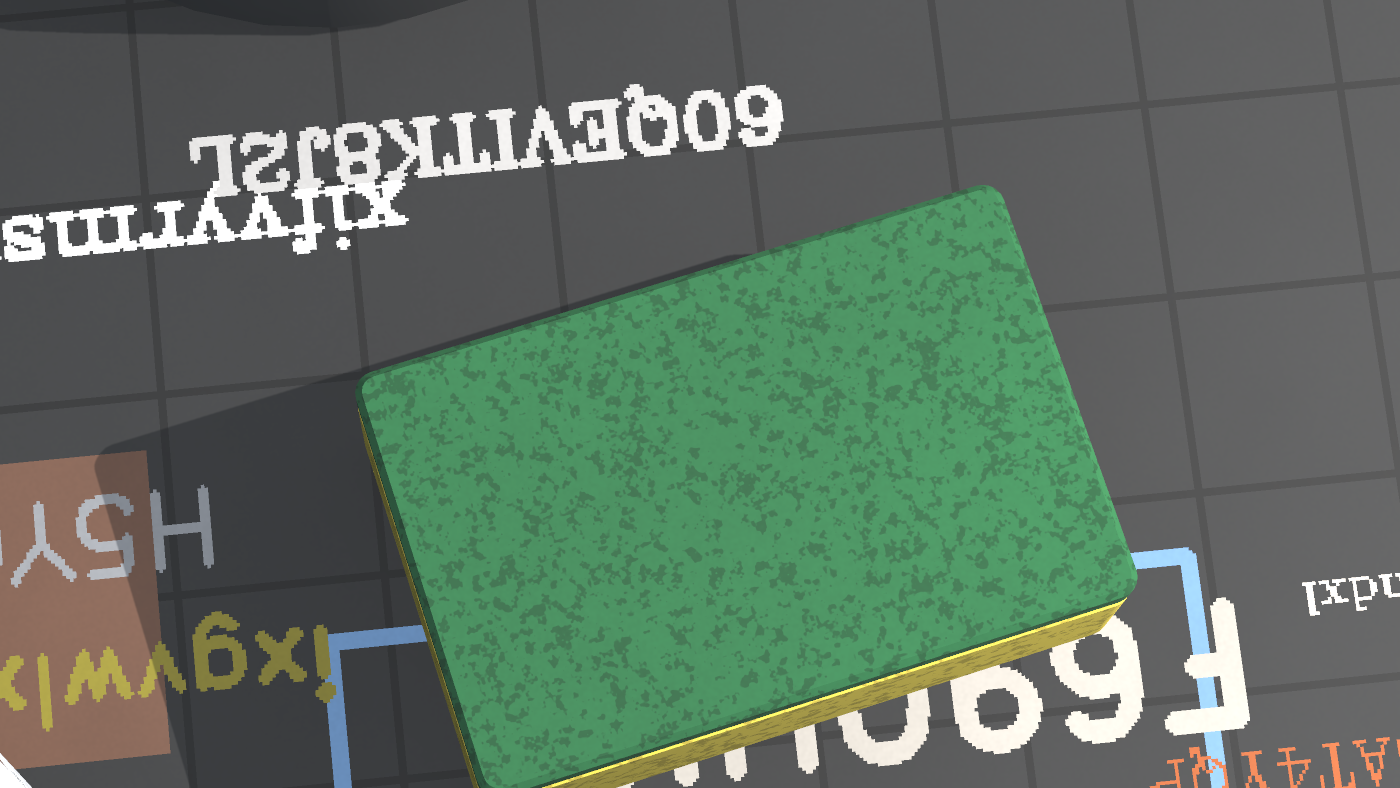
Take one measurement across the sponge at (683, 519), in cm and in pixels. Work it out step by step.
Real span ~ 9.9 cm
Edge pixels: (415, 604), (1073, 396)
Span in pixels = sqrt((1073 - 415)**2 + (604 - 396)**2) = 690 px
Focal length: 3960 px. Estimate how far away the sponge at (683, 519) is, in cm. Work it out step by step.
Distance from the camera = focal length * real span / span in pixels = 3960 * 9.9 / 690 = 56.8 cm
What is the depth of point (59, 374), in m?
0.599
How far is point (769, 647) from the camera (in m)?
0.560
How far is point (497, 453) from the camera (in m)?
0.564
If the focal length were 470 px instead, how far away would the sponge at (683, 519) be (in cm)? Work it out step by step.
Distance from the camera = focal length * real span / span in pixels = 470 * 9.9 / 690 = 6.7 cm
